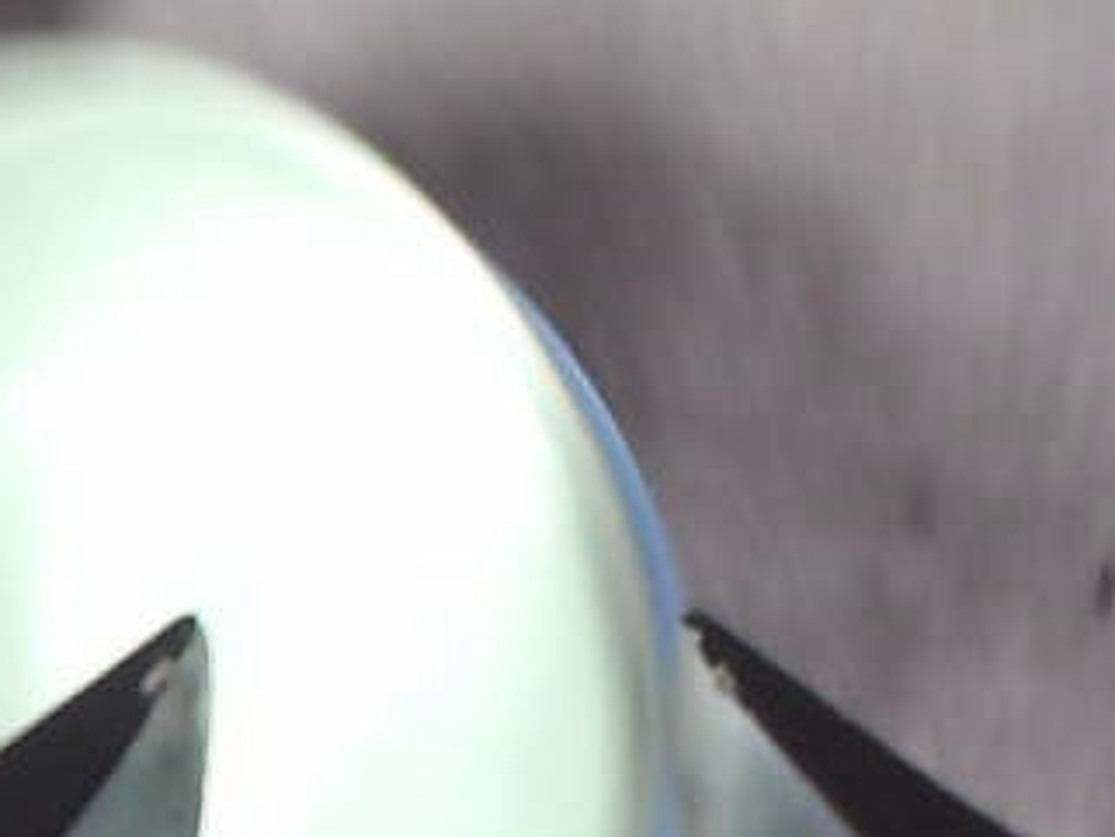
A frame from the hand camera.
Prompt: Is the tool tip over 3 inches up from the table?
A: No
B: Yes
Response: B

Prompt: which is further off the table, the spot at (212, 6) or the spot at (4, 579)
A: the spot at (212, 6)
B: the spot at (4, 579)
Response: B

